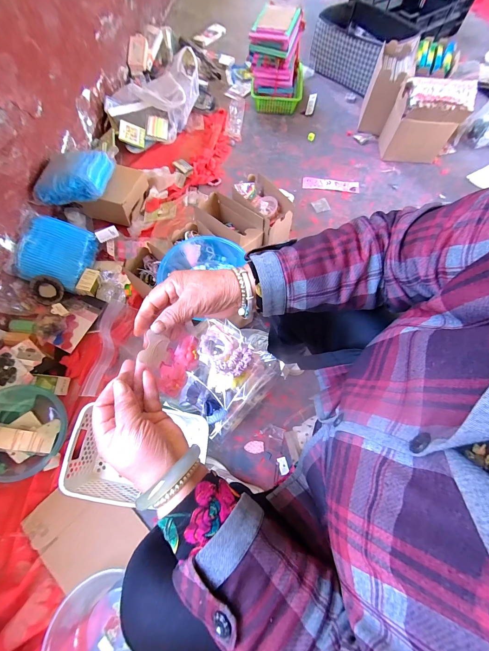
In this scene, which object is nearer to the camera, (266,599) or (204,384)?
(266,599)

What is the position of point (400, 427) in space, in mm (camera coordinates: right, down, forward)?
(126, 84, 209)

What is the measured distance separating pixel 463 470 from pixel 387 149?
142.2 centimetres

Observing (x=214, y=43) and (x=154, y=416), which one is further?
(x=214, y=43)

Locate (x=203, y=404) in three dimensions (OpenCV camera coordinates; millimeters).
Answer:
(-84, 163, 520)

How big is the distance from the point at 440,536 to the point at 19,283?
1.105 m

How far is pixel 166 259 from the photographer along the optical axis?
0.730 m

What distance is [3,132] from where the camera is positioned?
30.10 inches

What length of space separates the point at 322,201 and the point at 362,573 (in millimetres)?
1172

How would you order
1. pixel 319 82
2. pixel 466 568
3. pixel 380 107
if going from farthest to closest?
pixel 319 82
pixel 380 107
pixel 466 568

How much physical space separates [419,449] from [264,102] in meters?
1.635

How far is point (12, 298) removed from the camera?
2.639 ft

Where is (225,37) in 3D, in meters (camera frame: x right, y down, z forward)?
(-0.120, -1.796, 1.706)

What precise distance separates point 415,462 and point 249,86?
184.5cm

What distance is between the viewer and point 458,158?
1.264 m

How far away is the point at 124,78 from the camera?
136.1cm

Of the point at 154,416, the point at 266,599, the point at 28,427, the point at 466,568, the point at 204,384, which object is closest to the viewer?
the point at 466,568

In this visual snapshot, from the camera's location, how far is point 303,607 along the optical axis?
211mm

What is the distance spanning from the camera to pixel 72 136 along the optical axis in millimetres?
1037

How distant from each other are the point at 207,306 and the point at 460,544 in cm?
26.1

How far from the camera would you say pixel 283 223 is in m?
0.841

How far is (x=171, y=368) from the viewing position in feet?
1.064

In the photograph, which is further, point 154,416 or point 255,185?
point 255,185
